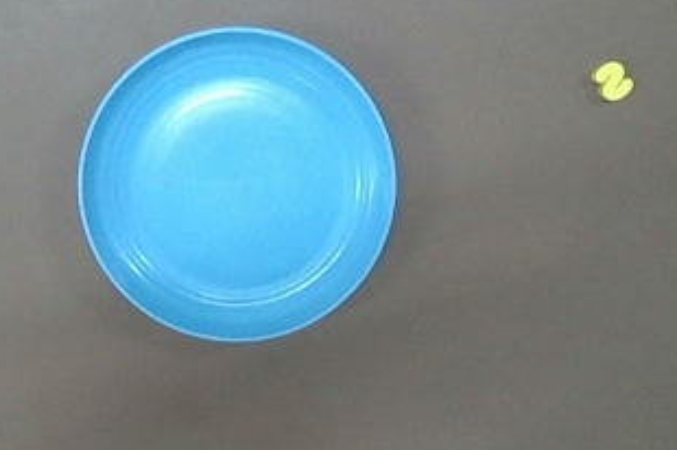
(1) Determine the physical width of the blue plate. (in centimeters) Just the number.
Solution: 20
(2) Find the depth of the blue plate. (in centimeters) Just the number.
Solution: 54
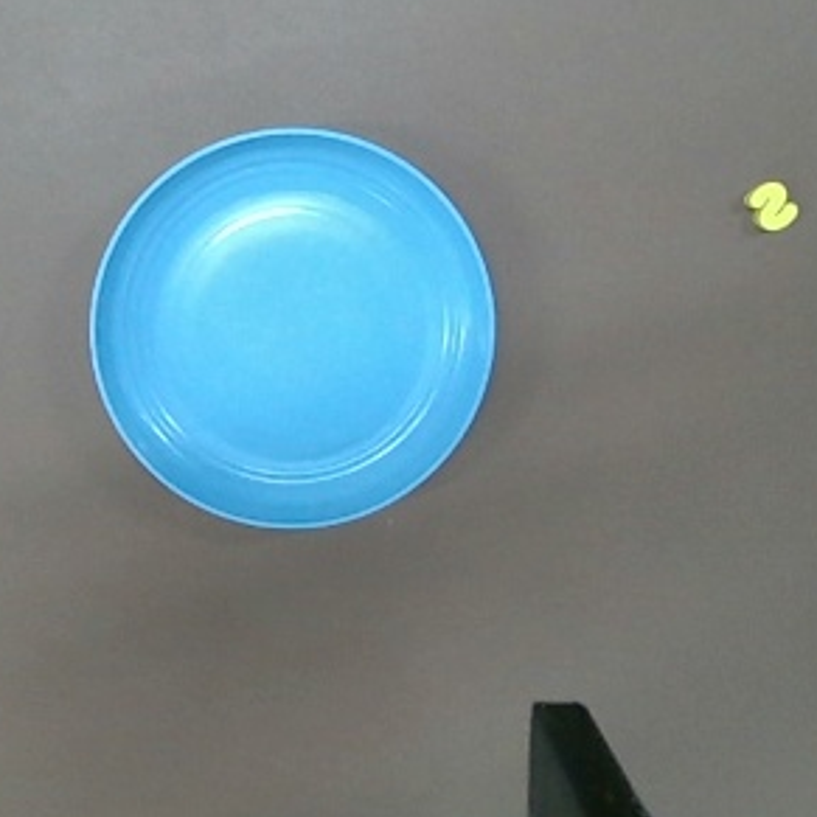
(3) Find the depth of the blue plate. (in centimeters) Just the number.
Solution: 55
